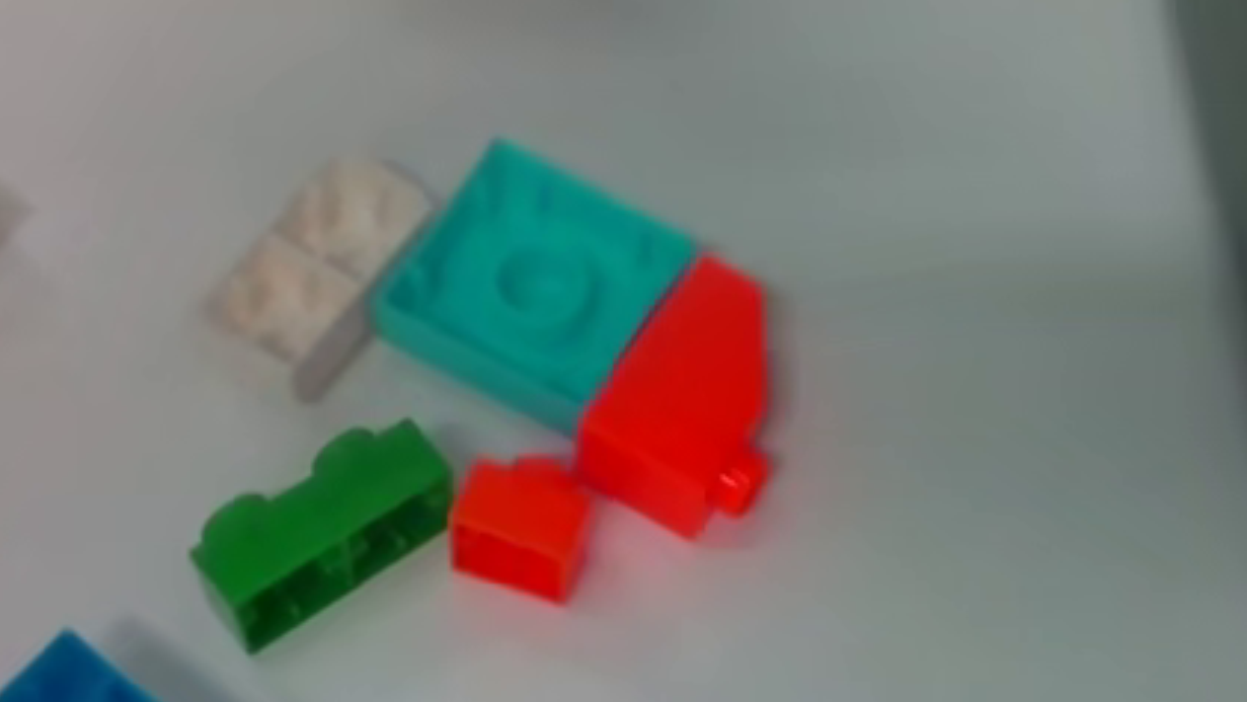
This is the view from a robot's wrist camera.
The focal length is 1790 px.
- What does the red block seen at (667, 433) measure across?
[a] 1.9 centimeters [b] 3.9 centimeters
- [a] 1.9 centimeters
